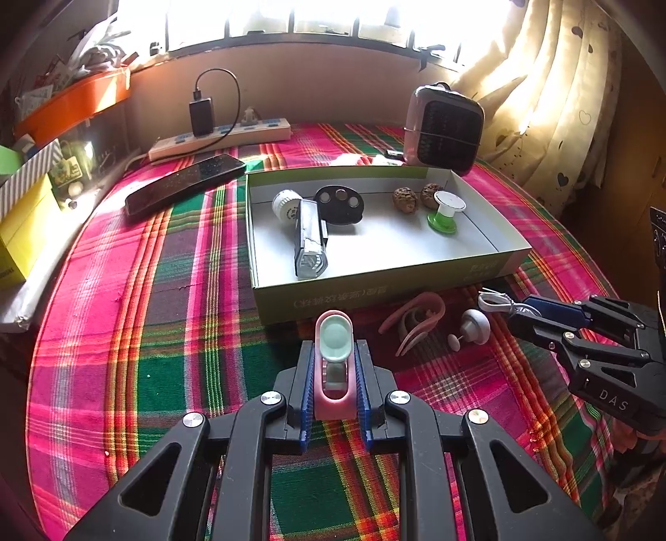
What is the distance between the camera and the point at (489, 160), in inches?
20.8 in
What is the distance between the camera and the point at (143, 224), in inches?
8.5 in
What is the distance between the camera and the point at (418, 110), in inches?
10.8 in
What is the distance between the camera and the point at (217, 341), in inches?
5.8 in
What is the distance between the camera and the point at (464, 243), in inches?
9.1 in
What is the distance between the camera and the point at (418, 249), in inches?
8.5 in
